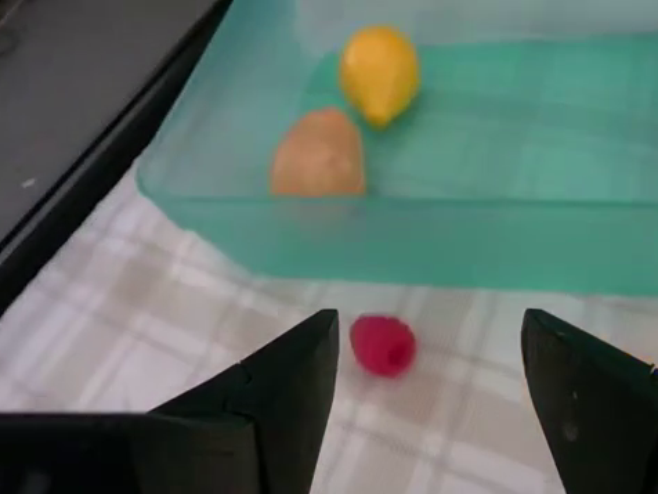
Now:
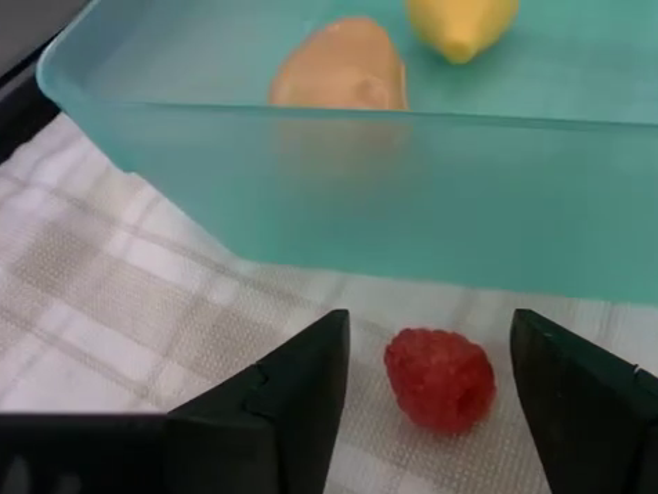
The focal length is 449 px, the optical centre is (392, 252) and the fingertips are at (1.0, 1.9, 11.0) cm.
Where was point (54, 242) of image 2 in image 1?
[134, 273]
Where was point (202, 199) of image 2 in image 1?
[231, 243]
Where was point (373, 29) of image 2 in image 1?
[338, 117]
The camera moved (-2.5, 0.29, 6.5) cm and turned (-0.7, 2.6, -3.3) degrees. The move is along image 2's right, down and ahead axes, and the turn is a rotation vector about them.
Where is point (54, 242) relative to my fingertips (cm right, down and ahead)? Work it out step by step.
Match in image 1: (134, 273)
Lens distortion: small
With the camera's turn undone = (134, 273) rotated by (0.7, -2.6, 3.3) degrees = (106, 252)
Shift in x = 106 − 54 = 52 px
Pixels from centre = 106 − 392 = -286 px
Depth = (focal length × move right − pixels from centre × move ahead) / shift = (449 × (-2.5) − (-286) × 6.5) / 52 = (-1122.5 − (-1859)) / 52 = 736.5 / 52 = 14.2 cm
Right of the camera = (x − centre x) × depth / focal length = (54 − 392) × 14.2 / 449 = -10.7 cm
Down from the camera = (y − centre y) × depth / focal length = (242 − 252) × 14.2 / 449 = -0.3 cm
From the fingertips = (right, down, depth) − fingertips = (-10.7, -0.3, 14.2) − (1.0, 1.9, 11.0) = (-11.7, -2.2, 3.2) cm
Is that point where the fingertips would close? no
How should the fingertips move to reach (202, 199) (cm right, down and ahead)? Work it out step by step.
Match in image 1: (231, 243)
Lens distortion: small
With the camera's turn undone = (231, 243) rotated by (0.7, -2.6, 3.3) degrees = (209, 227)
Shift in y = 227 − 199 = 28 px
Pixels from centre = 227 − 252 = -25 px
Depth = (focal length × move down − pixels from centre × move ahead) / shift = (449 × 0.29 − (-25) × 6.5) / 28 = (130.21 − (-162.5)) / 28 = 292.71 / 28 = 10.5 cm
Right of the camera = (x − centre x) × depth / focal length = (202 − 392) × 10.5 / 449 = -4.4 cm
Down from the camera = (y − centre y) × depth / focal length = (199 − 252) × 10.5 / 449 = -1.2 cm
From the fingertips = (right, down, depth) − fingertips = (-4.4, -1.2, 10.5) − (1.0, 1.9, 11.0) = (-5.4, -3.1, -0.5) cm
Is that point where the fingertips would close? no
